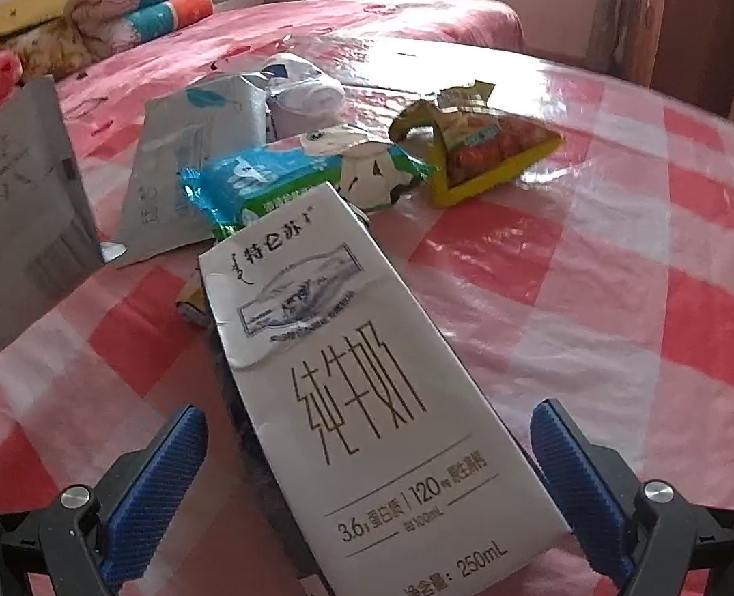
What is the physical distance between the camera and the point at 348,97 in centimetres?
30.4

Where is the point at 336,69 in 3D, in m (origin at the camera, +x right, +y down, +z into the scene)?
(-0.029, -0.215, 0.354)

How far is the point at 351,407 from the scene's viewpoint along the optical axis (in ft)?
0.321

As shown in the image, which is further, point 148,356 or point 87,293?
point 87,293

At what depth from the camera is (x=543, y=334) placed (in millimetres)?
148

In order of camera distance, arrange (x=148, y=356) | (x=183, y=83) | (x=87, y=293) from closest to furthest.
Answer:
1. (x=148, y=356)
2. (x=87, y=293)
3. (x=183, y=83)

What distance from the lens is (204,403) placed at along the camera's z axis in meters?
0.145

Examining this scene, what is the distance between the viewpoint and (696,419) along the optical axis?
0.374ft

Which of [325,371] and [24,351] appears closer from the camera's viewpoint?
[325,371]

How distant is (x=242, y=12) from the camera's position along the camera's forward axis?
1.509 meters

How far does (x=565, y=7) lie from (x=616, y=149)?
228.6cm

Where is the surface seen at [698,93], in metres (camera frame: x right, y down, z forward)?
(1.068, -0.656, 0.919)

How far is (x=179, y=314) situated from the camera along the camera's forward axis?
0.175m

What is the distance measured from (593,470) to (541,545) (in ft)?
0.066

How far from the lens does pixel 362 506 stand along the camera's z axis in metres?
0.086

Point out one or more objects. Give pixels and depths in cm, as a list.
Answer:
- red-and-white checked bench (676, 318): 14.3 cm
- white rectangular milk carton (369, 407): 9.7 cm

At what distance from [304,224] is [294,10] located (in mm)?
1567

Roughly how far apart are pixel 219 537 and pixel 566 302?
154 mm
